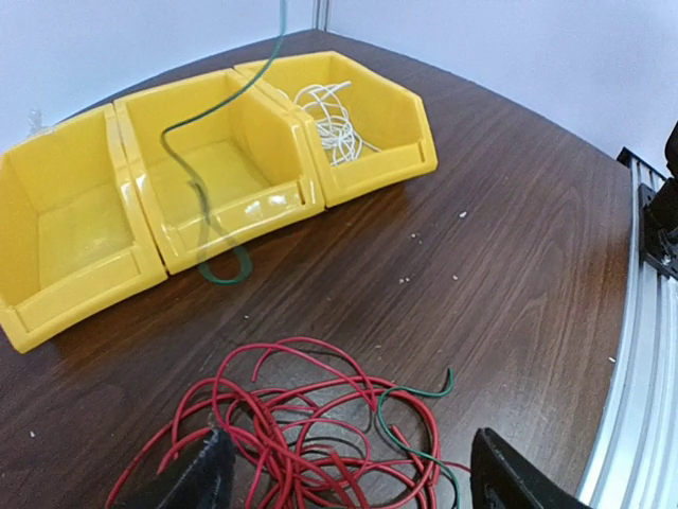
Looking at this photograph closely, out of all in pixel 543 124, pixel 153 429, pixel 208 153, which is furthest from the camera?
pixel 543 124

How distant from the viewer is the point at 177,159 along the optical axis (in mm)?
319

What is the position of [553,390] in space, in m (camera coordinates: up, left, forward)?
(-0.087, -0.143, 0.210)

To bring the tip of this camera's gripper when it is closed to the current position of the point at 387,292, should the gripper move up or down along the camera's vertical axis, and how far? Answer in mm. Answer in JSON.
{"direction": "up", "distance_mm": 34}

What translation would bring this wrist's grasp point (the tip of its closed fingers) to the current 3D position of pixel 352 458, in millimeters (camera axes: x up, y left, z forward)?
(-51, -1, 80)

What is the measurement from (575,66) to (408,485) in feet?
2.113

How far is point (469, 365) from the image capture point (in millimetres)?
219

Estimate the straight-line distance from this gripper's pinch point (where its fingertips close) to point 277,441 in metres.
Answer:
0.079

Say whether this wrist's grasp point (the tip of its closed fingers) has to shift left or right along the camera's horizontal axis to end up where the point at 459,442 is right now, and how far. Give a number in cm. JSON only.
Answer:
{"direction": "right", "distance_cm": 6.5}

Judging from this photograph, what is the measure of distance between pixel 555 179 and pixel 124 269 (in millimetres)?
446

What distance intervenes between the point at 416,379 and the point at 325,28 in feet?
2.644

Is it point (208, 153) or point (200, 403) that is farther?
point (208, 153)

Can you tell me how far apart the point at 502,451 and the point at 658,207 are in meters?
0.445

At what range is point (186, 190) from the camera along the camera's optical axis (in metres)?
0.292

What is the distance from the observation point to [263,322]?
22.5 cm

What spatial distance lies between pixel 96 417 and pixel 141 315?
76mm

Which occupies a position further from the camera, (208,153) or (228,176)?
(208,153)

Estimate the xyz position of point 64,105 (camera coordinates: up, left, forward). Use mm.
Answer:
(243, 432, 388)

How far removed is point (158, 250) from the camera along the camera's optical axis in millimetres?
202

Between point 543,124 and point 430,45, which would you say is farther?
point 430,45

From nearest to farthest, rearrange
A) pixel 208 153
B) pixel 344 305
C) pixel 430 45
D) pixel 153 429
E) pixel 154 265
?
1. pixel 153 429
2. pixel 154 265
3. pixel 344 305
4. pixel 208 153
5. pixel 430 45

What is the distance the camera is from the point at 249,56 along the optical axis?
529 millimetres

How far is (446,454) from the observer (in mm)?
181

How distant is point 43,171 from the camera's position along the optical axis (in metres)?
0.234

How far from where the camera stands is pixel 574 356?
0.228 metres

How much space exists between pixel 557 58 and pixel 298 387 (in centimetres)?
63.3

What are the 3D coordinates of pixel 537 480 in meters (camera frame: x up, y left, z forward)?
(-0.048, -0.042, 0.061)
